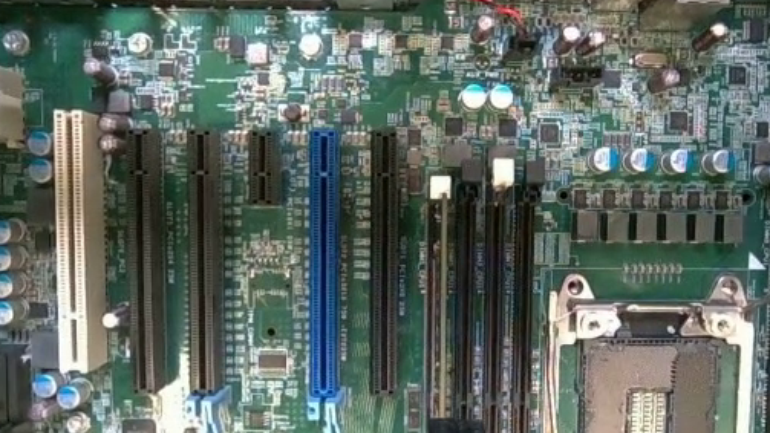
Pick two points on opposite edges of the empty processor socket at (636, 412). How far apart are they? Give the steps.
Actual span ≈ 5.0 cm
Edges: (578, 409), (714, 418)
Apparent span = √((714 − 578)² + (418 − 409)²) = 136 px
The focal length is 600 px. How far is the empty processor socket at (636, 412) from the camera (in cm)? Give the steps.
Depth = focal length × actual span / apparent span = 600 × 5.0 / 136 = 22.1 cm
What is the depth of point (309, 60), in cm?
20.7
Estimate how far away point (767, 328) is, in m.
0.217
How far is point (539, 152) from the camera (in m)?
0.211
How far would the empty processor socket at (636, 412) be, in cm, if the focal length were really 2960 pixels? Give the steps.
Depth = focal length × actual span / apparent span = 2960 × 5.0 / 136 = 108.8 cm
